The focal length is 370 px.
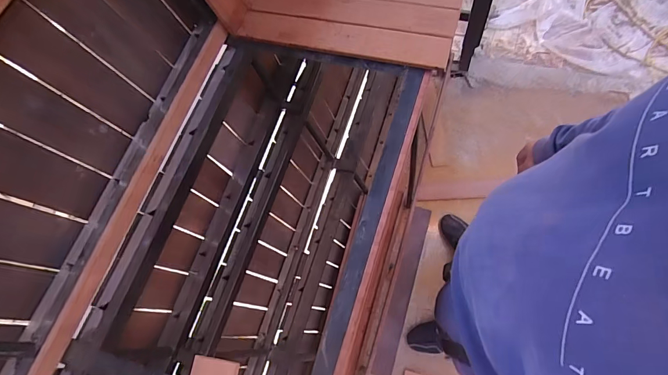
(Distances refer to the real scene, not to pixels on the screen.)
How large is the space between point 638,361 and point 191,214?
744mm

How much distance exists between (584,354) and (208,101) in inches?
26.60

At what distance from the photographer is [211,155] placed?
31.12 inches

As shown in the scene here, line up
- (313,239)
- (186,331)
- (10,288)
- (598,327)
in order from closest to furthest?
(598,327), (10,288), (186,331), (313,239)

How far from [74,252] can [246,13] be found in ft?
1.683

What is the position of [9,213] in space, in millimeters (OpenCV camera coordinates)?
(-439, 35, 527)

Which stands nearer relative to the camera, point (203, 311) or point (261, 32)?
point (261, 32)

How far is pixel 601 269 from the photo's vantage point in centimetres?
21.8

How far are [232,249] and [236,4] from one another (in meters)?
0.511

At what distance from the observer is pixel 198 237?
2.684ft

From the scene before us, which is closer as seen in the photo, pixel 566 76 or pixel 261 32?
pixel 261 32

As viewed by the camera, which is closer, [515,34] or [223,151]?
[223,151]

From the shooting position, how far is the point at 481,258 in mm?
378

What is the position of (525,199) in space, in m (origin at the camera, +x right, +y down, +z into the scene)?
(0.184, 0.012, 0.349)

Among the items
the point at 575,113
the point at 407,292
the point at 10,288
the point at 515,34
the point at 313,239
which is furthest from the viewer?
the point at 515,34

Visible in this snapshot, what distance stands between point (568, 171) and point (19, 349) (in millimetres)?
709

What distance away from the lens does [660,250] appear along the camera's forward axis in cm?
19.5

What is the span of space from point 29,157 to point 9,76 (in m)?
0.107

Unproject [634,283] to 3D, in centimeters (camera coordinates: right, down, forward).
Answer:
(16.5, 5.3, 19.8)

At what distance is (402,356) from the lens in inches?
48.22

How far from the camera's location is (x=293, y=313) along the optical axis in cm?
109.6

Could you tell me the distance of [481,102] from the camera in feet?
4.985

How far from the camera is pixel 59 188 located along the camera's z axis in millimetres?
575
